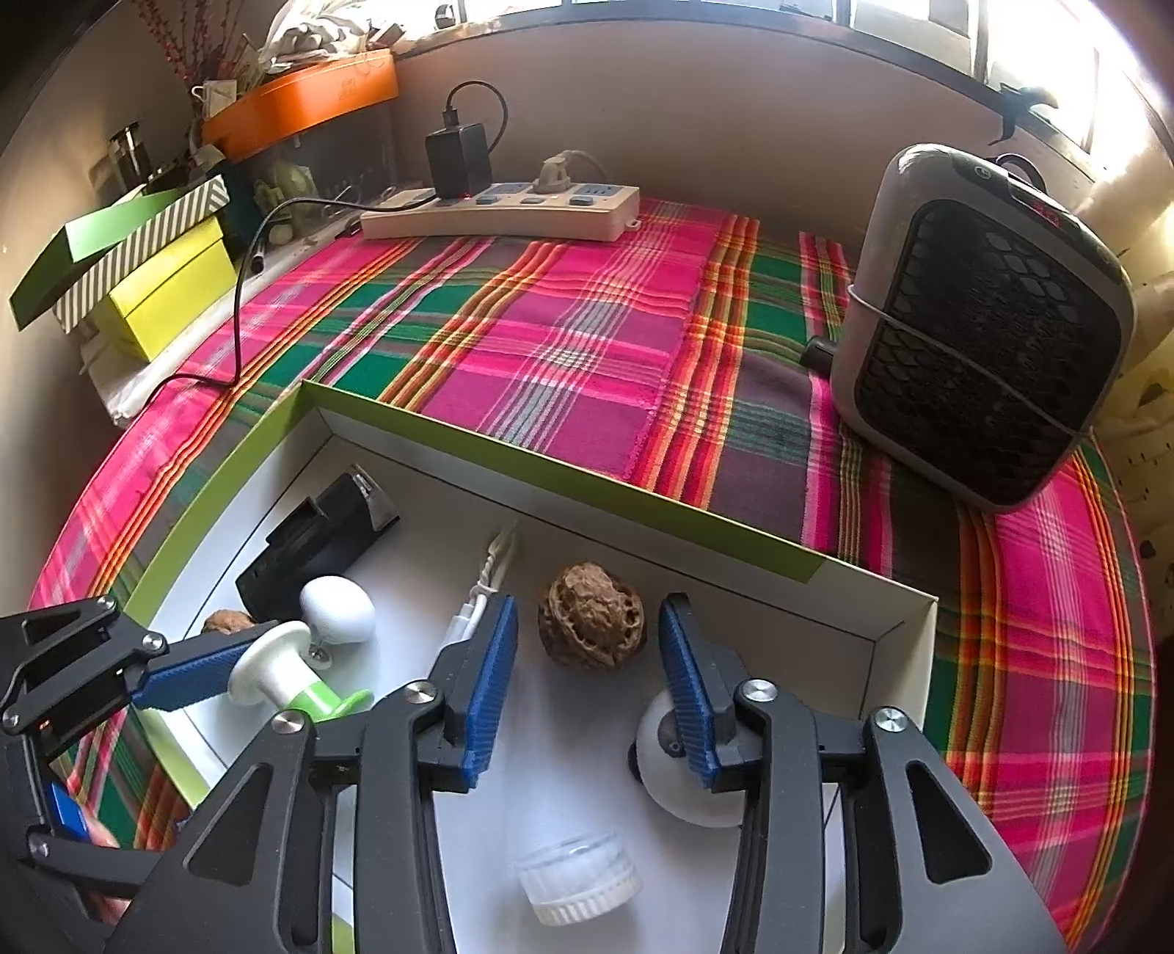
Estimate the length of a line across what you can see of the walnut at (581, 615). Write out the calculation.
Real size: about 2.8 cm
Opposite edges: (546, 590), (635, 654)
Size in pixels = sqrt((635 - 546)^2 + (654 - 590)^2) = 110 px
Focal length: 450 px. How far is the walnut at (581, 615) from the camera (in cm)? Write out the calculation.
Depth = focal length * real size / size in pixels = 450 * 2.8 / 110 = 11.5 cm
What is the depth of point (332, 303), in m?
0.275
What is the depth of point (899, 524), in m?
0.148
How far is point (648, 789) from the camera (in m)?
0.100
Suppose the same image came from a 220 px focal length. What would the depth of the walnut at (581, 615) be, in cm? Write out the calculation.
Depth = focal length * real size / size in pixels = 220 * 2.8 / 110 = 5.6 cm
